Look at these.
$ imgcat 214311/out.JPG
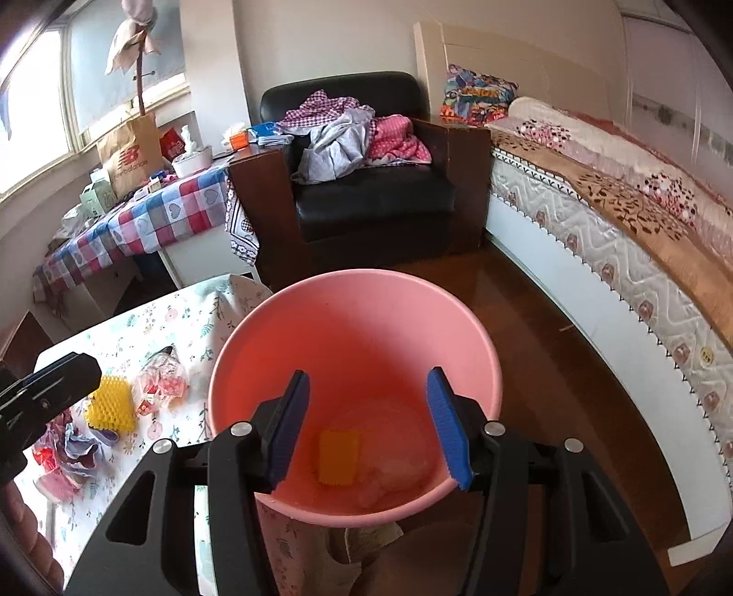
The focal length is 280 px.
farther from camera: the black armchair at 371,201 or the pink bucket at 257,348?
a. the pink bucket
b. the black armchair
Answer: b.
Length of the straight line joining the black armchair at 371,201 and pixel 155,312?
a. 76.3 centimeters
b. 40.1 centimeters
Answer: a.
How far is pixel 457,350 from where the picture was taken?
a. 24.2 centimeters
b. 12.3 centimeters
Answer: a.
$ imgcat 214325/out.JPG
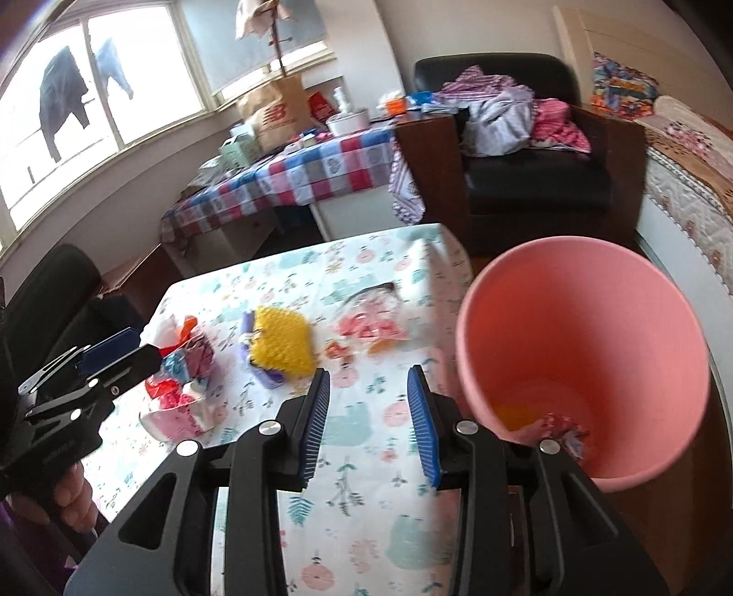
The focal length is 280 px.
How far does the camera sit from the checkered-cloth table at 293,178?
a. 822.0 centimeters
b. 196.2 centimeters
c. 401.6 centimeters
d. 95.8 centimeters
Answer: d.
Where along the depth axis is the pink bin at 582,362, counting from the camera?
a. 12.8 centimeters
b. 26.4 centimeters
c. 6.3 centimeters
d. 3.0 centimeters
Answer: b.
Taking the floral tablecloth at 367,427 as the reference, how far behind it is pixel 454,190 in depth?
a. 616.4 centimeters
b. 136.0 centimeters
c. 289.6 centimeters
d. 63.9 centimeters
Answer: d.
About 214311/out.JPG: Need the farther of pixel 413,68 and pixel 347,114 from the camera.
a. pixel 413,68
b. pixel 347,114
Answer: a.
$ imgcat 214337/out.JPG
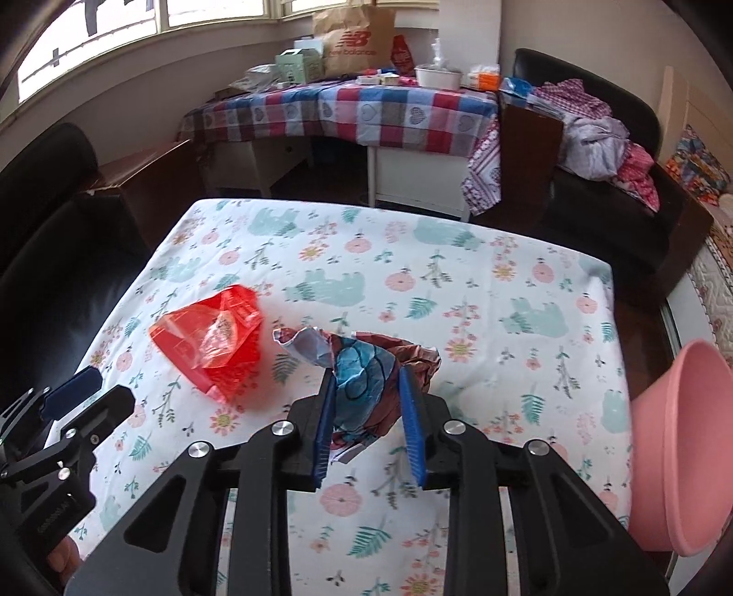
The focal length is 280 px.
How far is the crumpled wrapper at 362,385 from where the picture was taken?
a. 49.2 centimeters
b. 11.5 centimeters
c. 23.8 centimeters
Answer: b.
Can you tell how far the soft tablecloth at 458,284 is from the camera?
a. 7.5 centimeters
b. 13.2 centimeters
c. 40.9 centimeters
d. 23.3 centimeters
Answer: d.
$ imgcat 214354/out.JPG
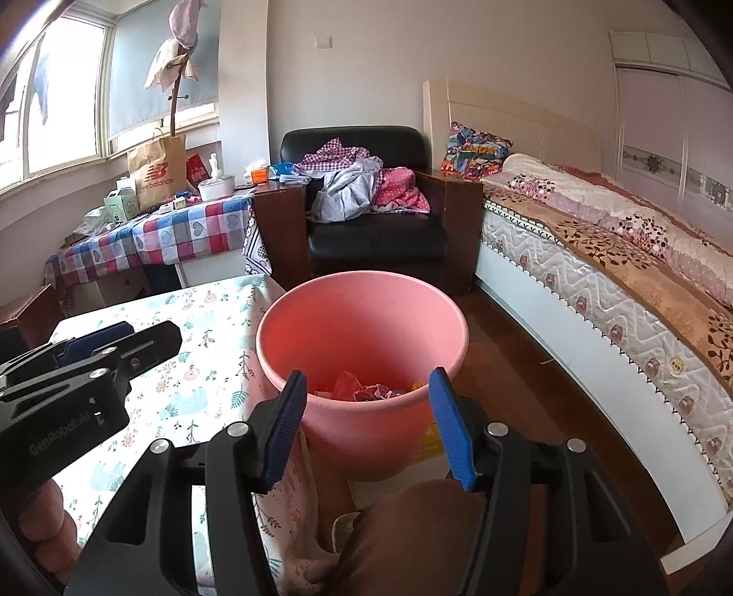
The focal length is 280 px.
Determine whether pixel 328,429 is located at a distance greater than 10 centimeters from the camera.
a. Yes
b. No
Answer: a.
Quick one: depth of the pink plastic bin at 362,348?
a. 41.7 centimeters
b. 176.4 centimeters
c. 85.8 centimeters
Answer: a.
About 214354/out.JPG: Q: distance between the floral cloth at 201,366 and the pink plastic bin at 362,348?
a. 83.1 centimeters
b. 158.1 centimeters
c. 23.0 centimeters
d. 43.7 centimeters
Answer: c.
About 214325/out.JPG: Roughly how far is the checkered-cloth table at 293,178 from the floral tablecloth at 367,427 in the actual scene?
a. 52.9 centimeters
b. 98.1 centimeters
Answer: b.
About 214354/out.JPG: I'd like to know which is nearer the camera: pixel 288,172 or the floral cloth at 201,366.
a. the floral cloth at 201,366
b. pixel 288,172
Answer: a.
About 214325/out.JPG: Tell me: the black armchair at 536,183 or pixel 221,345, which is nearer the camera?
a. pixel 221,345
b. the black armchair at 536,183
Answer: a.
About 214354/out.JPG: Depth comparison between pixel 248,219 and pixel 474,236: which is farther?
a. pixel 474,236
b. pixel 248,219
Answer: a.
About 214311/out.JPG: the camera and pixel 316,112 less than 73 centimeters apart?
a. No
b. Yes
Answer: a.
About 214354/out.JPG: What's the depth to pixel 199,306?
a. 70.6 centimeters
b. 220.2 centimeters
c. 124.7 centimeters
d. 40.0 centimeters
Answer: d.
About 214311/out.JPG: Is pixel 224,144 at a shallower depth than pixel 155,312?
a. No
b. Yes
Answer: a.
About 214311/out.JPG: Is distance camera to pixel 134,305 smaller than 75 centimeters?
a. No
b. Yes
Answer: a.
